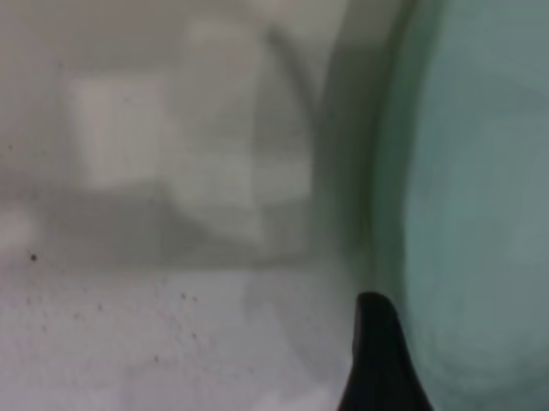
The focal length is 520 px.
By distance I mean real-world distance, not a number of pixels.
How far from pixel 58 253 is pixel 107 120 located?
30 mm

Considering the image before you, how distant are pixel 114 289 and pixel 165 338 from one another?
0.057 feet

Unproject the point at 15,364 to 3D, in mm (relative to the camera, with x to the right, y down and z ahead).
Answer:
(-55, 32, 110)

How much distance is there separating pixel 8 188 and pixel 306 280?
79mm

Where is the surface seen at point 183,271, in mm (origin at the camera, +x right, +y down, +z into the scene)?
(-23, 14, 125)

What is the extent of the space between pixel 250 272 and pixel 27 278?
5.1 cm

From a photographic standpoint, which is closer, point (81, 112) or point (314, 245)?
point (81, 112)

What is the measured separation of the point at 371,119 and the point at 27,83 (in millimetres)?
86

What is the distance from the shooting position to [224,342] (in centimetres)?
13.5

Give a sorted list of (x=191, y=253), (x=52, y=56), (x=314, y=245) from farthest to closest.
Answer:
1. (x=314, y=245)
2. (x=191, y=253)
3. (x=52, y=56)

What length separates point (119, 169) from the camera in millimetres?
112

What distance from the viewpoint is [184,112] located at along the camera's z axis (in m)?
0.117

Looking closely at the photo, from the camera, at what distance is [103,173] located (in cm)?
11.0

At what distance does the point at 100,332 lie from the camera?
0.117 meters

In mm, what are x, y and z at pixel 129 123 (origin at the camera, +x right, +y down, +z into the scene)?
(-32, -19, 111)

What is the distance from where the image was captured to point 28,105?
0.100 meters

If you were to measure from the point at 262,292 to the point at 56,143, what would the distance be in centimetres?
6.3

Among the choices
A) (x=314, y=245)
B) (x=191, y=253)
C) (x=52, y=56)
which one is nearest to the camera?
(x=52, y=56)

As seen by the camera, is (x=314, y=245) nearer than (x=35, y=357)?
No

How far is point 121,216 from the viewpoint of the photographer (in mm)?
114

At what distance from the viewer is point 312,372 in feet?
0.506

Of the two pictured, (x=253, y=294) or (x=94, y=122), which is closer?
(x=94, y=122)

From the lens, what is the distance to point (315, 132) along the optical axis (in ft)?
0.453
